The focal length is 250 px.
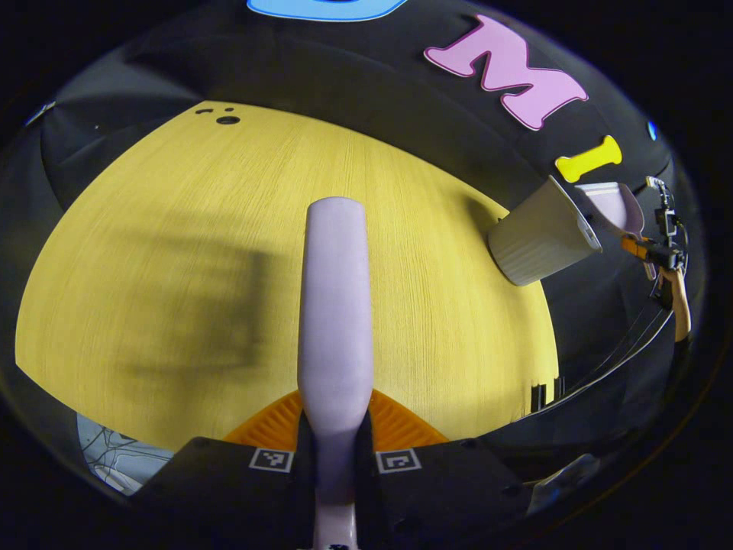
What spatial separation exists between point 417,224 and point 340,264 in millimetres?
364

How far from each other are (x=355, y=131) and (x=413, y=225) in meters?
0.363

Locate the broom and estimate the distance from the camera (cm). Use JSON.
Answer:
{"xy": [335, 306], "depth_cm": 11.5}

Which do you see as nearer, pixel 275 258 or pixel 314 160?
pixel 275 258

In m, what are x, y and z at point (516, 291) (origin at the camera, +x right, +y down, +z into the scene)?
(0.400, 0.046, 0.559)

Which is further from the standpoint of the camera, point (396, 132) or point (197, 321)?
point (396, 132)

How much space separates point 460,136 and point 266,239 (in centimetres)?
61.0

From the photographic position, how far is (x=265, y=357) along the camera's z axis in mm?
224

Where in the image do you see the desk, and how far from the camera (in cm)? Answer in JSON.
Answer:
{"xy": [165, 253], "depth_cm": 21.4}

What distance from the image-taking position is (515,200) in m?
0.762

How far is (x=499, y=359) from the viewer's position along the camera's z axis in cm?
40.8

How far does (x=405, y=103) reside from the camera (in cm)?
45.9

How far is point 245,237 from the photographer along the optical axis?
0.277 metres

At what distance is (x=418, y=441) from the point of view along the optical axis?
8.1 centimetres

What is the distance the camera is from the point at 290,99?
1.432 feet

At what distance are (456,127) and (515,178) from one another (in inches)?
11.83

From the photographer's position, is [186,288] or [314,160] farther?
[314,160]

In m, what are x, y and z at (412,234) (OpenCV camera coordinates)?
(0.085, -0.084, 0.435)

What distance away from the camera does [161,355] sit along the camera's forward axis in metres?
0.167
